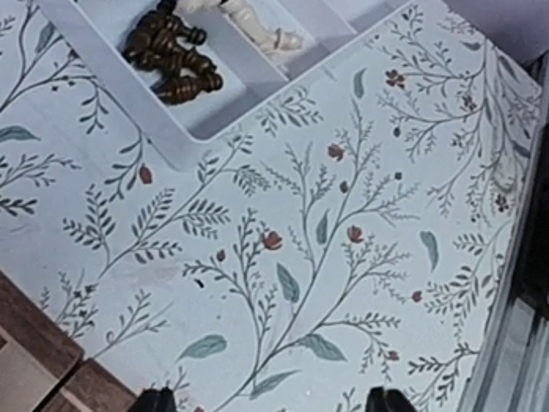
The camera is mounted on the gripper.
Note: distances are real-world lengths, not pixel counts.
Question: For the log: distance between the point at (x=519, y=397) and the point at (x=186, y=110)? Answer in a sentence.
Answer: A straight line from the point at (x=519, y=397) to the point at (x=186, y=110) would be 11.5 inches long.

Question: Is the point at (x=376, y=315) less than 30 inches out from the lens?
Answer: yes

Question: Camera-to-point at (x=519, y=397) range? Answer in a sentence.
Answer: From where the picture was taken, the point at (x=519, y=397) is about 13.0 inches away.

